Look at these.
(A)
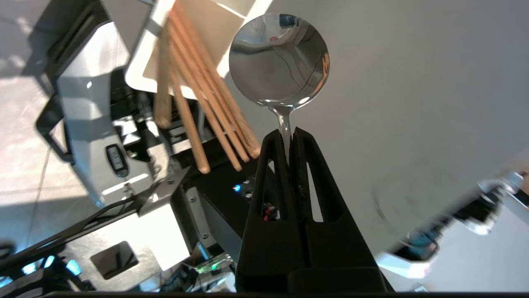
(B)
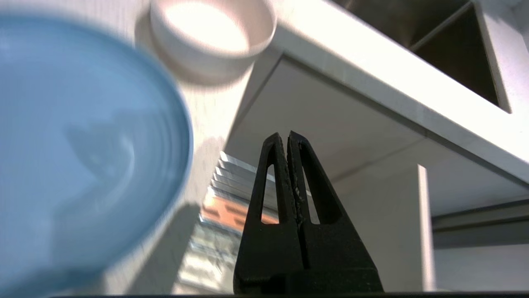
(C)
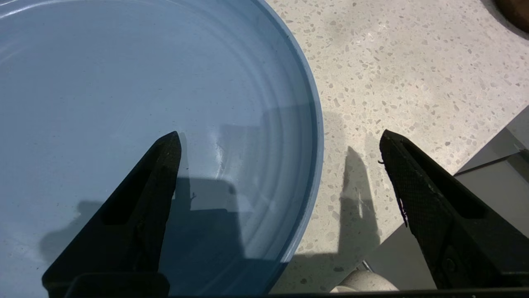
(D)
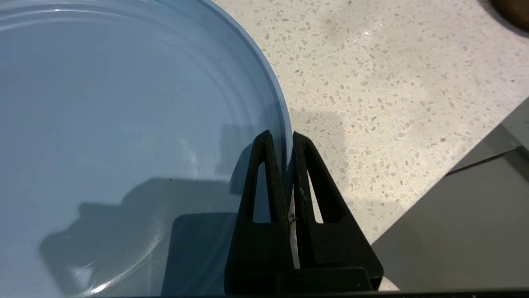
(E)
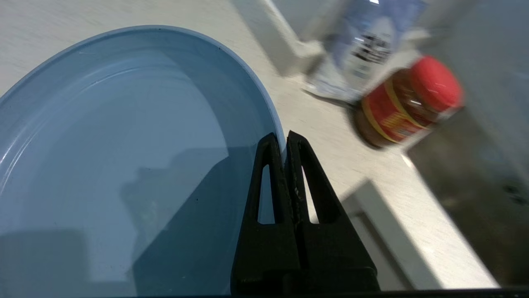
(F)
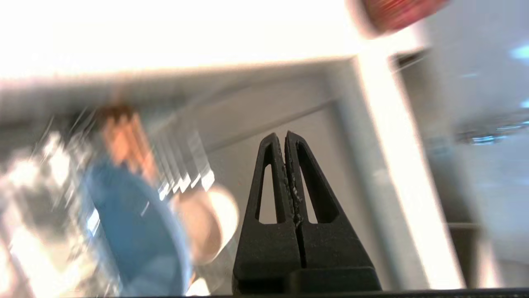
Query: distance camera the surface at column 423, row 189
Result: ~0.364 metres
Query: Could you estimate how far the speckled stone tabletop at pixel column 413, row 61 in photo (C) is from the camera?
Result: ~0.194 metres
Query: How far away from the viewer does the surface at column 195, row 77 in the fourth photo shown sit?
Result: ~0.163 metres
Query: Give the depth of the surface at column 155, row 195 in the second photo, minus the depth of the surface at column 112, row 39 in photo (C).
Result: 0.060 metres
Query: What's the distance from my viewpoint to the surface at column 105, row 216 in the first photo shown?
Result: ~0.420 metres
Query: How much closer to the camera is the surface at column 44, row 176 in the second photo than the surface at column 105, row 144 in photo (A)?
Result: 0.489 metres
